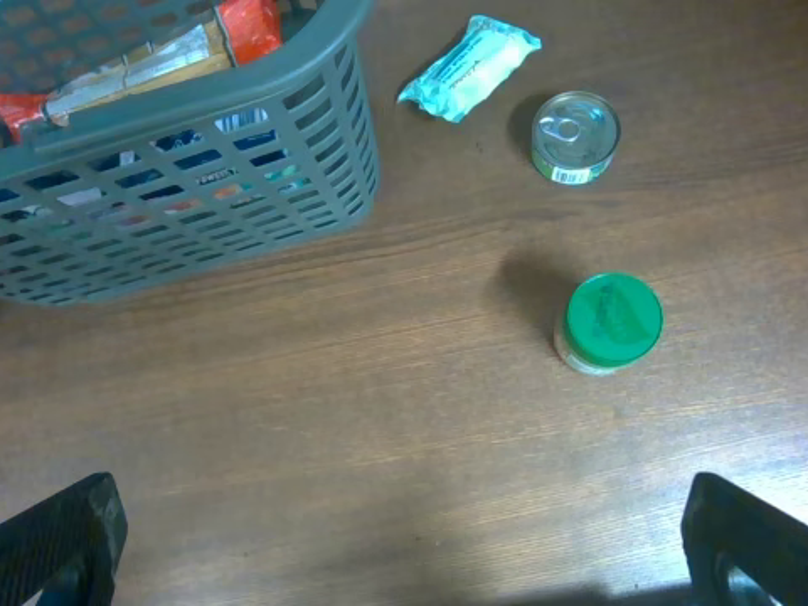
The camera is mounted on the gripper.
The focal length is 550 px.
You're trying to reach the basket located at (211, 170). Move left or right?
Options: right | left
left
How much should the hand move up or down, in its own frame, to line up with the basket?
9 mm up
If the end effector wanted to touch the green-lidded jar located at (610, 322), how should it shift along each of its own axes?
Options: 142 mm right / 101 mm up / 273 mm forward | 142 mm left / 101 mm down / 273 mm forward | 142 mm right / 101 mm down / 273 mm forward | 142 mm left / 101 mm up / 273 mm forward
142 mm right / 101 mm down / 273 mm forward
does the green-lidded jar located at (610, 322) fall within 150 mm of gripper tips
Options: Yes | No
No
